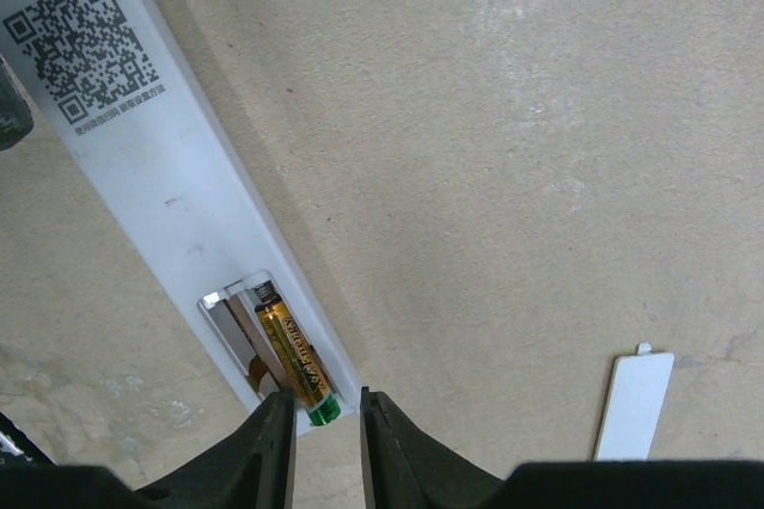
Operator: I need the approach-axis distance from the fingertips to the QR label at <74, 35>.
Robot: About 0.041 meters.
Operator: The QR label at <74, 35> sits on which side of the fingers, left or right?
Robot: Left.
